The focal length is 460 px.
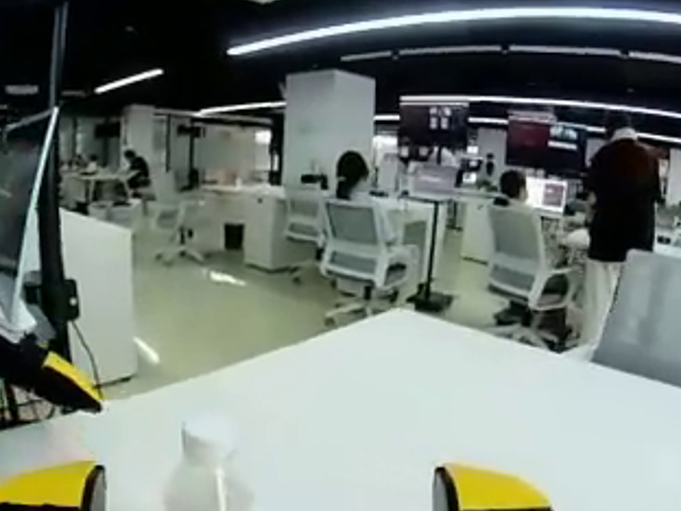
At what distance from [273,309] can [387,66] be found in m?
3.87

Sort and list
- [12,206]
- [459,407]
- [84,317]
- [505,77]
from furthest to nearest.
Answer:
[505,77], [84,317], [459,407], [12,206]

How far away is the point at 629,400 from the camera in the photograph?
663mm

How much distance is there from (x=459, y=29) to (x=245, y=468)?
17.219 feet

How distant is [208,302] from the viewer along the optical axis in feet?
10.92

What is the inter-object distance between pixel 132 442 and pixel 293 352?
0.37 m

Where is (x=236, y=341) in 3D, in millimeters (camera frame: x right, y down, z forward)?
(-615, 520, 2686)

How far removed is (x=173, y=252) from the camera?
440.7cm

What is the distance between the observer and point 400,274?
10.237 ft

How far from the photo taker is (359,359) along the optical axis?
798 mm

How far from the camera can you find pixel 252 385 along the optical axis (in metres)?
0.67

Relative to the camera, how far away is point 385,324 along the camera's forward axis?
3.243 ft

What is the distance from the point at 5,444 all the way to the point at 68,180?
521.4cm

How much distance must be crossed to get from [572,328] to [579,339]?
8.8cm

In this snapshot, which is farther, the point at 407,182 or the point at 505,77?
the point at 505,77

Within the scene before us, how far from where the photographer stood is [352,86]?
17.935 feet

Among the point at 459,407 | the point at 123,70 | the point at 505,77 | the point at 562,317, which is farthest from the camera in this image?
the point at 505,77

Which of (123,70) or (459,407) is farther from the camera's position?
(123,70)

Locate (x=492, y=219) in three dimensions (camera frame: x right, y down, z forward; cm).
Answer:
(96.5, -22.6, 280.2)

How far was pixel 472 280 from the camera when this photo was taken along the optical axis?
459.6cm

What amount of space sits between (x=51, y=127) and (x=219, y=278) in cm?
372.5

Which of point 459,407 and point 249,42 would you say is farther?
point 249,42

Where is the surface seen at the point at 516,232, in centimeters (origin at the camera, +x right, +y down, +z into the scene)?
(106.6, -13.8, 264.1)
